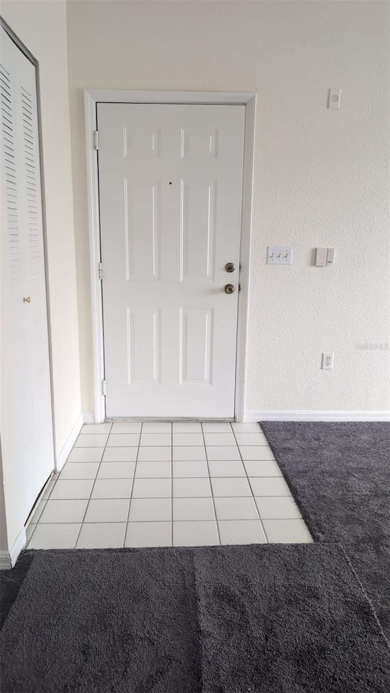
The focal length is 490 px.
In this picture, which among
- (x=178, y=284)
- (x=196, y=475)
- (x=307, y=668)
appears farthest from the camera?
(x=178, y=284)

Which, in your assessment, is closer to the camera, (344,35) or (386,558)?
(386,558)

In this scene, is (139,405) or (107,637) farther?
(139,405)

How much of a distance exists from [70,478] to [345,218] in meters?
2.24

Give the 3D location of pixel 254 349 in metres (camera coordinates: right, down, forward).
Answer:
(0.39, 0.02, 3.22)

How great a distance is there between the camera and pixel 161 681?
56.0 inches

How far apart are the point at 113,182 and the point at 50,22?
0.84m

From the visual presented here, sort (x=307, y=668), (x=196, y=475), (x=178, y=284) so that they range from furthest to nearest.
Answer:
1. (x=178, y=284)
2. (x=196, y=475)
3. (x=307, y=668)

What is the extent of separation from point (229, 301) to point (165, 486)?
1.23 m

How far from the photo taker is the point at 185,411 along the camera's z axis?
3.29 meters

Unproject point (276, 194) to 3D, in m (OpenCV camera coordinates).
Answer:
(0.50, -0.93, 3.02)

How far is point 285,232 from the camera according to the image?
3.07 m

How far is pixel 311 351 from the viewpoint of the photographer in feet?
10.6

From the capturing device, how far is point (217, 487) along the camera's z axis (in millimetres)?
2492

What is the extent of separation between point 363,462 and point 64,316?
1877mm

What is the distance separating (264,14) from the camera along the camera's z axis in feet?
9.21

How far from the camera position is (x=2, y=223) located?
1754 mm

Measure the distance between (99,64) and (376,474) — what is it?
2.77m

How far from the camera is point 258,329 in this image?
125 inches

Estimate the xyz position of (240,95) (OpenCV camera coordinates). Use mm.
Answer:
(264, -1458, 2867)

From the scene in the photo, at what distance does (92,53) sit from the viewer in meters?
2.82

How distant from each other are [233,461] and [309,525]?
67 centimetres

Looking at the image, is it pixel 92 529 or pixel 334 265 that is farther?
pixel 334 265
